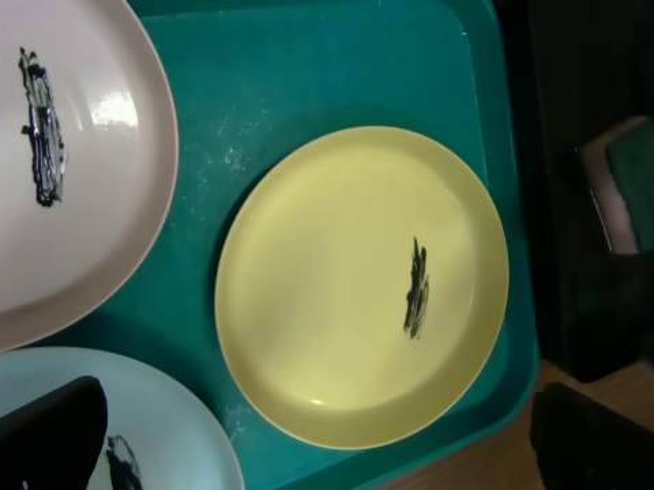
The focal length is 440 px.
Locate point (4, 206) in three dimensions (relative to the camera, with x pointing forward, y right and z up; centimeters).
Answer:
(19.4, -14.5, 1.7)

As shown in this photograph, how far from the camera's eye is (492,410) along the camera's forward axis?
313 mm

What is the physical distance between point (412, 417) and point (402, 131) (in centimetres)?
17.6

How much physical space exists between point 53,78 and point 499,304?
0.906ft

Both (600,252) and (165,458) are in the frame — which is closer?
(165,458)

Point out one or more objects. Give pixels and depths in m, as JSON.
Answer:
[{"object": "green scouring sponge", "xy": [634, 184], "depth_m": 0.311}]

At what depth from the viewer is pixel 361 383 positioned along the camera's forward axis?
27.5cm

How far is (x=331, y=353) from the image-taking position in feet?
0.87

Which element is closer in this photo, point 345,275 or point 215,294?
point 215,294

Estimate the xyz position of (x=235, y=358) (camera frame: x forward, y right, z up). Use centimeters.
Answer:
(23.3, -4.9, -6.0)

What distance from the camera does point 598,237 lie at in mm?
339

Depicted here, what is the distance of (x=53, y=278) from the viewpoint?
0.670 ft

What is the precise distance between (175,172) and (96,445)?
0.14 metres

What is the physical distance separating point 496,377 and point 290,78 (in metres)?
0.25

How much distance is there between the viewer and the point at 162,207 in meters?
0.21

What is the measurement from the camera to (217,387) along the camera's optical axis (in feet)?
0.80

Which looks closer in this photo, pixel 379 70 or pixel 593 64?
pixel 379 70

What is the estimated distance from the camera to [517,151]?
0.934 ft
